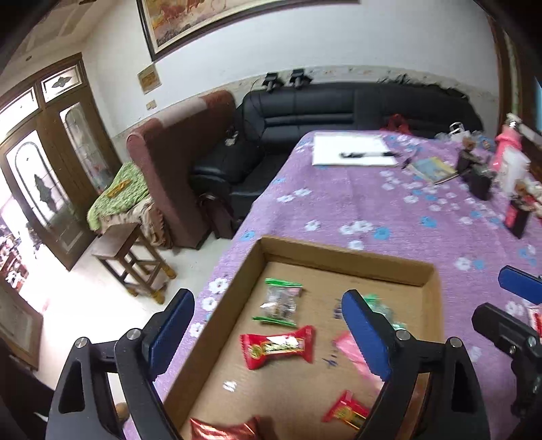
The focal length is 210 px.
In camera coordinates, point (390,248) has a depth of 22.8 cm.
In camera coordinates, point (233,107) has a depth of 145.2 cm.
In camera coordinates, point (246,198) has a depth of 112.6 cm.
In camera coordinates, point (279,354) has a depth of 15.6 cm.
